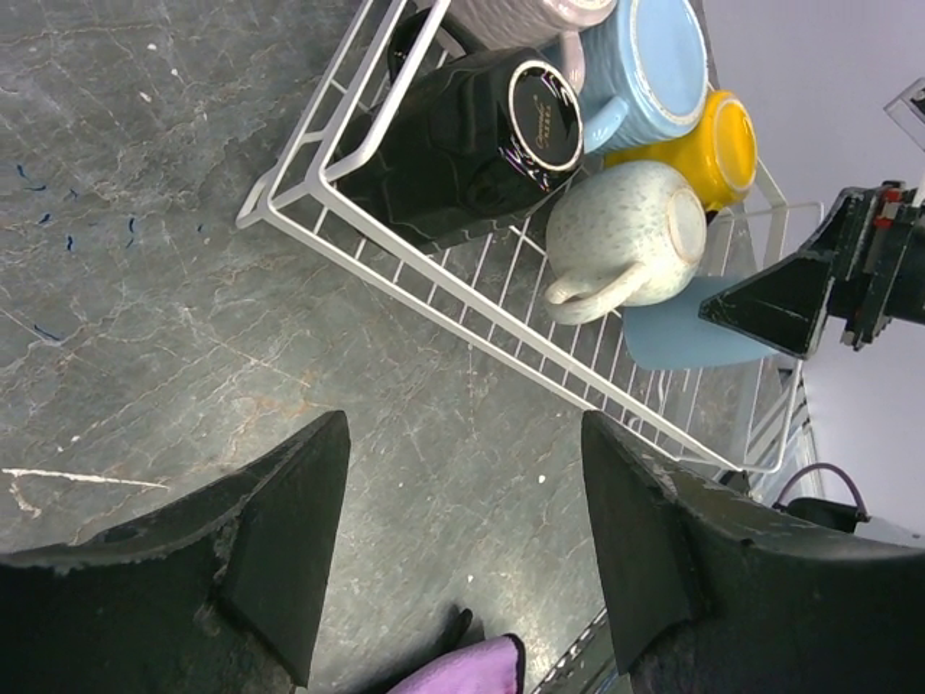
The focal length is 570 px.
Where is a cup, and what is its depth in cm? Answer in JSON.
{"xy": [627, 230], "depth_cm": 34.3}
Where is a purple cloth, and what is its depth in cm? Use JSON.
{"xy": [489, 665], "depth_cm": 38.8}
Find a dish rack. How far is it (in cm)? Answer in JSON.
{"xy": [480, 300], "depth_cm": 28.0}
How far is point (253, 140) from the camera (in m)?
0.31
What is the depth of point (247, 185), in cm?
31.2
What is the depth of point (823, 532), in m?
0.07
